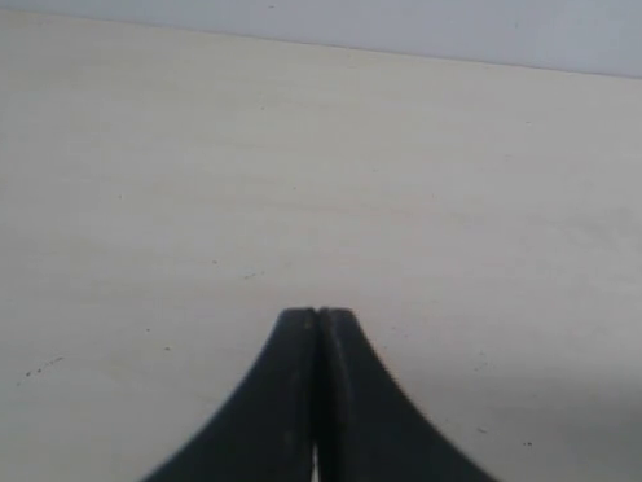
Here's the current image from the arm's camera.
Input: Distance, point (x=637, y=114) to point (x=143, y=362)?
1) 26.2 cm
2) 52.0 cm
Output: 2
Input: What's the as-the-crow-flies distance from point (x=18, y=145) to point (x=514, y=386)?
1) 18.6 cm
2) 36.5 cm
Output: 2
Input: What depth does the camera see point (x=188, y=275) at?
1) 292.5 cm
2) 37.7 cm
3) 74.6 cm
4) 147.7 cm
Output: 2
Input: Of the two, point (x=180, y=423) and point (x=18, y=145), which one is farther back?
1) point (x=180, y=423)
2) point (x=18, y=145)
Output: 2
